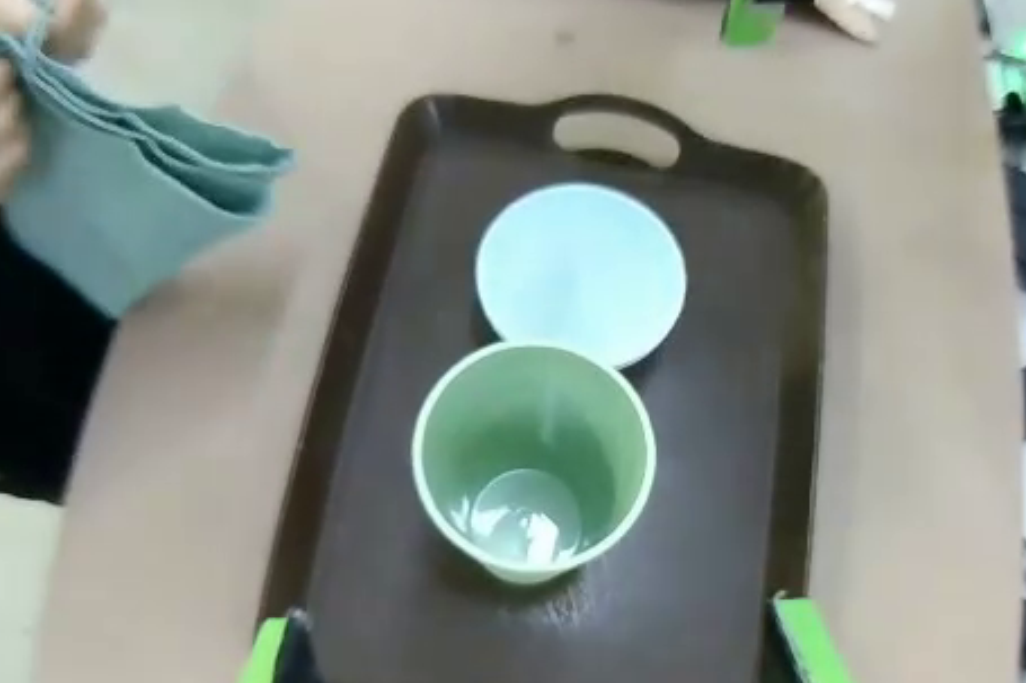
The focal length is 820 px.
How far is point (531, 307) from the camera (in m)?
0.432
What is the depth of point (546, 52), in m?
0.561
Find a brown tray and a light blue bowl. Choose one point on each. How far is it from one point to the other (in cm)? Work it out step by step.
Brown tray: at (630, 654), depth: about 42.9 cm
Light blue bowl: at (580, 264), depth: about 44.4 cm
Offset in the image plane: about 21.4 cm
Depth offset = 44.4 - 42.9 = 1.5 cm
Total distance = sqrt(offset in the image plane^2 + depth offset^2) = sqrt(21.4^2 + 1.5^2) = 21.5 cm
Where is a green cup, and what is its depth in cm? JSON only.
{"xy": [535, 456], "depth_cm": 42.6}
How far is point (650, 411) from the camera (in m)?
0.476
